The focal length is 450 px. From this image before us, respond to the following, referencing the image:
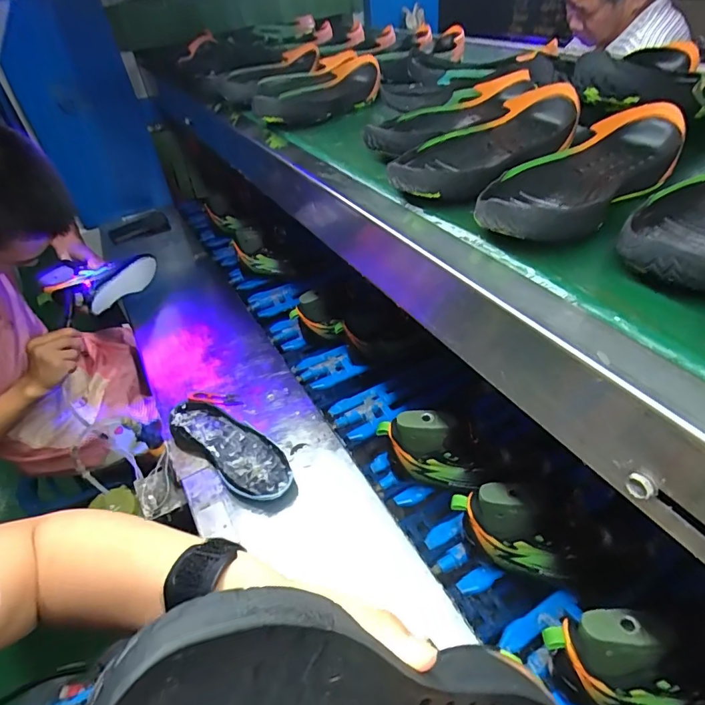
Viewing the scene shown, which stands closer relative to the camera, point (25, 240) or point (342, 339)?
point (25, 240)

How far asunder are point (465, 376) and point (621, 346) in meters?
0.498

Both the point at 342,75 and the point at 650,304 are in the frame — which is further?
the point at 342,75

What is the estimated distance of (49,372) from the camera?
780mm

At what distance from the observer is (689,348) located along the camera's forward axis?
26.7cm

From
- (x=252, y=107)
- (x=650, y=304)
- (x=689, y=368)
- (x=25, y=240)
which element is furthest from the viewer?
(x=252, y=107)

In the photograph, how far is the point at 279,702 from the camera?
0.593 feet

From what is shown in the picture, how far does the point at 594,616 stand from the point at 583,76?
1.736ft

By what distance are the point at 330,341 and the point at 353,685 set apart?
0.784 m

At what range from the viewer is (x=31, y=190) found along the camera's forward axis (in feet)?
2.119

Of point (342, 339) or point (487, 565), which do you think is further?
point (342, 339)

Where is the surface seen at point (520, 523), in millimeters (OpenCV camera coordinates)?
(200, 204, 532)

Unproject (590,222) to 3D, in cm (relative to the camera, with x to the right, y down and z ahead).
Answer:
(18.9, -10.3, 35.5)

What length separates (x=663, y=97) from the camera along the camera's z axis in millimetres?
428

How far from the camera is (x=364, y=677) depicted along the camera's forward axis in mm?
194

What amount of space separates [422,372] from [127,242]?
101.6cm

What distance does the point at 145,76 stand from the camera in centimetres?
120.0

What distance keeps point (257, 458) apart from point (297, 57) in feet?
2.752

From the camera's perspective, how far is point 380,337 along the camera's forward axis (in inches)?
33.67

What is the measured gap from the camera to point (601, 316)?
297 millimetres

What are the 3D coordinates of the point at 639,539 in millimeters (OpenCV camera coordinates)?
(359, 235, 560)

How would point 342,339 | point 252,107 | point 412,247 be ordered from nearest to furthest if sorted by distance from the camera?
point 412,247
point 252,107
point 342,339

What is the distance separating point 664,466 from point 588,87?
37.7cm
